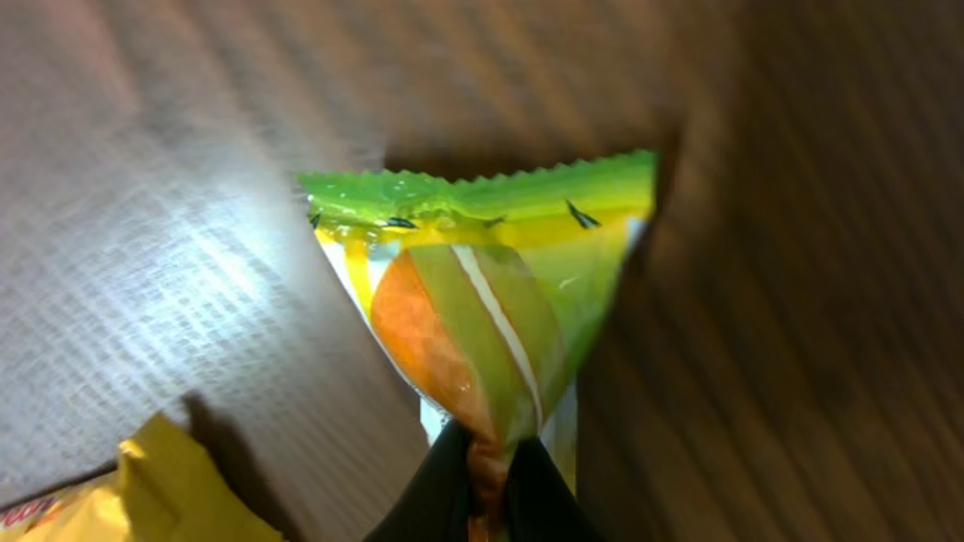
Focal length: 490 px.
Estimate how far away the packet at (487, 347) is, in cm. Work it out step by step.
Physical size ~ 5.7 cm
Edges: (476, 180), (498, 500)
Size in pixels = sqrt((498 - 476)**2 + (500 - 180)**2) = 321 px
Distance from the camera = focal length * physical size / size in pixels = 490 * 5.7 / 321 = 8.7 cm
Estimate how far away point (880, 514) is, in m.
0.120
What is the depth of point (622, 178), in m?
0.094
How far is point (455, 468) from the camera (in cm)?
7.2
